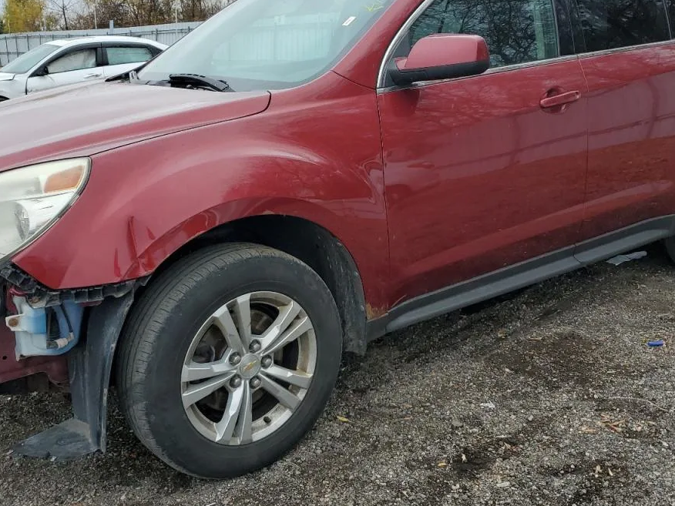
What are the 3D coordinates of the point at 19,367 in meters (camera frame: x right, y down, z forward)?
(-1.01, 0.36, 2.26)

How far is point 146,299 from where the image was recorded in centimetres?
226

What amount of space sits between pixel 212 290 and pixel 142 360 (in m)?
0.30

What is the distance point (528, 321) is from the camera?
12.4 ft

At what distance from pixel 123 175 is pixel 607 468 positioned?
189cm

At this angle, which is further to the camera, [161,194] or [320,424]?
[320,424]

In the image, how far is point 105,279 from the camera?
208 cm

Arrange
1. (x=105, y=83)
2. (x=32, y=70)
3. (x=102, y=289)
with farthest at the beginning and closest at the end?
1. (x=32, y=70)
2. (x=105, y=83)
3. (x=102, y=289)

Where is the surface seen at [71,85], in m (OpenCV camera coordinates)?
(-1.28, -0.80, 3.37)

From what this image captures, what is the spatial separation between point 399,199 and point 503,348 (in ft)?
3.70

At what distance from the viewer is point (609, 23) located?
348 centimetres

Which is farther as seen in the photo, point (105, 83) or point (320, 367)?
point (105, 83)

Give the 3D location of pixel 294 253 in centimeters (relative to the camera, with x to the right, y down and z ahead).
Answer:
(-17, 0, 277)

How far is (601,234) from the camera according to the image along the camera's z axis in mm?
3625

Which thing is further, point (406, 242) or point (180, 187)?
point (406, 242)

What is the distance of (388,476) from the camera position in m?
2.51

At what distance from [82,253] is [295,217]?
780mm

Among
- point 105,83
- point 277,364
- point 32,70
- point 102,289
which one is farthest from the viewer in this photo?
point 32,70

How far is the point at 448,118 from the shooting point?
2819 millimetres

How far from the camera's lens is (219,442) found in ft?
7.94

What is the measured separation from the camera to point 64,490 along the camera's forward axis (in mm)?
2520

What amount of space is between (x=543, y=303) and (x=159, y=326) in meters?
2.48

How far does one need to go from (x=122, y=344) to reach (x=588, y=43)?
2.53 metres
